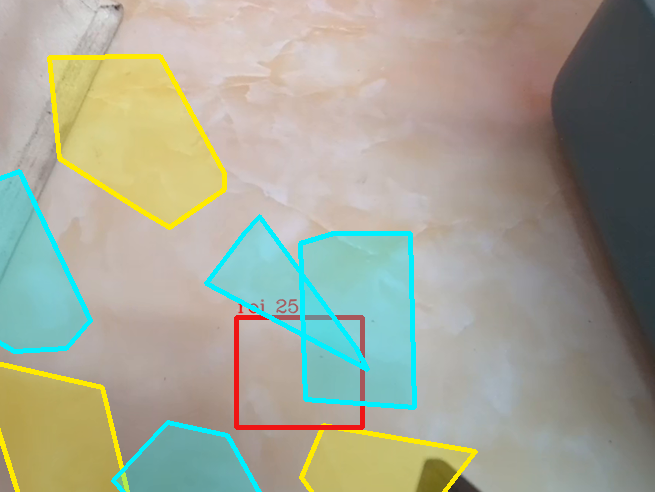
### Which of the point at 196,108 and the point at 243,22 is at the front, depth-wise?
The point at 196,108.

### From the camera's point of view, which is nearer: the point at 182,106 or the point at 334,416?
The point at 334,416.

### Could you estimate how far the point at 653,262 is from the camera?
About 7.9 inches.

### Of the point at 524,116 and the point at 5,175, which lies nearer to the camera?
The point at 5,175.

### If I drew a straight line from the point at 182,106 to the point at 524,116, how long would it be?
About 6.2 inches.

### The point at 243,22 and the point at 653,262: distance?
About 7.5 inches.

